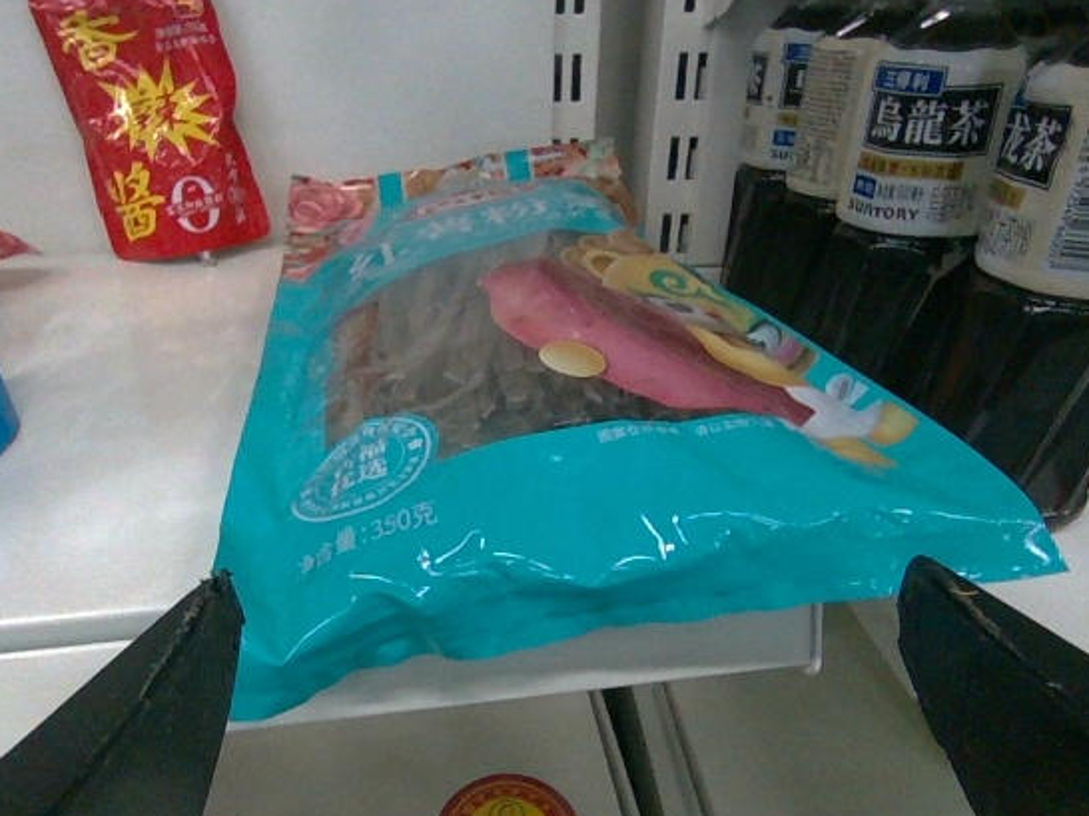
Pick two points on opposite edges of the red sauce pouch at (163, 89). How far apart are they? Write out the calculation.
True span ≈ 9.2 cm
Endpoints: (74, 121), (232, 66)
Span in the image = √((232 - 74)² + (121 - 66)²) = 167 px
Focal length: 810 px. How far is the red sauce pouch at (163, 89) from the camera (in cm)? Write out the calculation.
Depth = focal length × true span / span in the image = 810 × 9.2 / 167 = 44.6 cm
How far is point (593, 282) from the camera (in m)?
0.294
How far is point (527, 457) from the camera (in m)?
0.207
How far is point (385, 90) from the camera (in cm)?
46.8
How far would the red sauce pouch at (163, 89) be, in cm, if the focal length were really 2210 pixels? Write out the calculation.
Depth = focal length × true span / span in the image = 2210 × 9.2 / 167 = 121.7 cm
